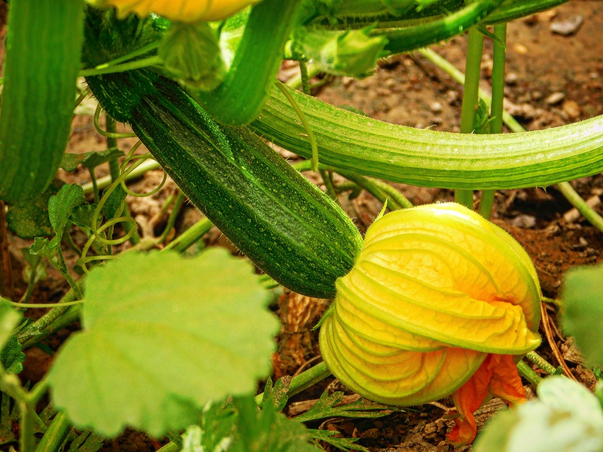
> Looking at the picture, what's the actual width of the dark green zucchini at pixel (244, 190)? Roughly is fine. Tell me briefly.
That'd be about 2 in.
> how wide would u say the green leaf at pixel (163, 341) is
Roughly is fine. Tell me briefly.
It's about 3 in across.
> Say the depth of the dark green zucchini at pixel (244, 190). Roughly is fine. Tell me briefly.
Roughly 18 in.
